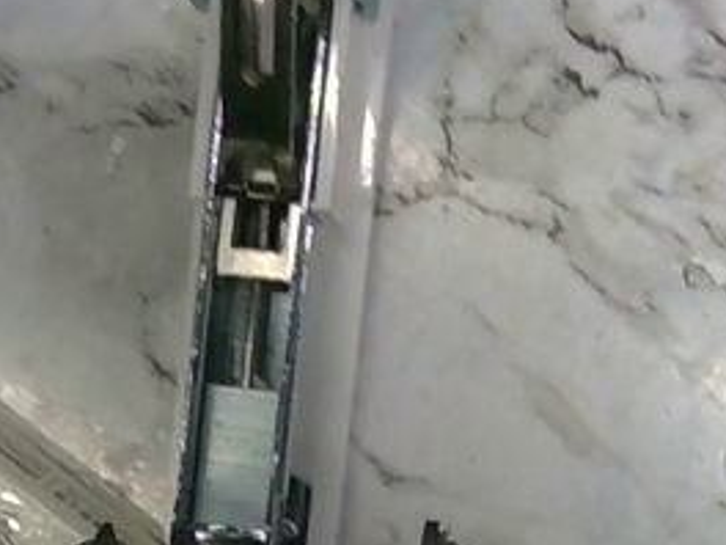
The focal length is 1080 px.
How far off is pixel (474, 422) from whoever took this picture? 0.183 m.
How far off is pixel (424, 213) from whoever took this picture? 0.186 m.
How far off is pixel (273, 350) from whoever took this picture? 0.164 m.
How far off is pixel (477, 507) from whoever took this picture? 0.182 m.
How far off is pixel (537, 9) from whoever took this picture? 0.187 m.
